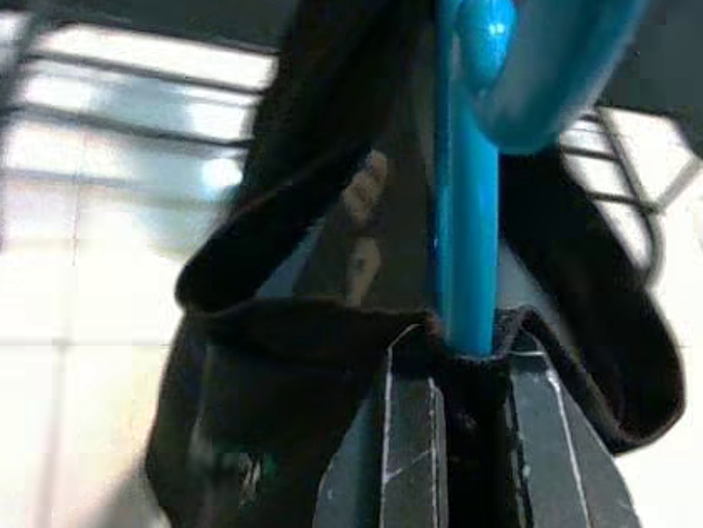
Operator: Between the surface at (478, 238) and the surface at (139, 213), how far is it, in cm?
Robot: 96.7
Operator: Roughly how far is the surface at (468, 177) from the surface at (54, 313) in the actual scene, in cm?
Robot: 88.4
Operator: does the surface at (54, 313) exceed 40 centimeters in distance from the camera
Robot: yes
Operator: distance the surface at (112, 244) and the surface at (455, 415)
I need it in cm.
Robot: 93.6
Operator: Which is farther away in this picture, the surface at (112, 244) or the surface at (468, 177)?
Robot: surface at (112, 244)
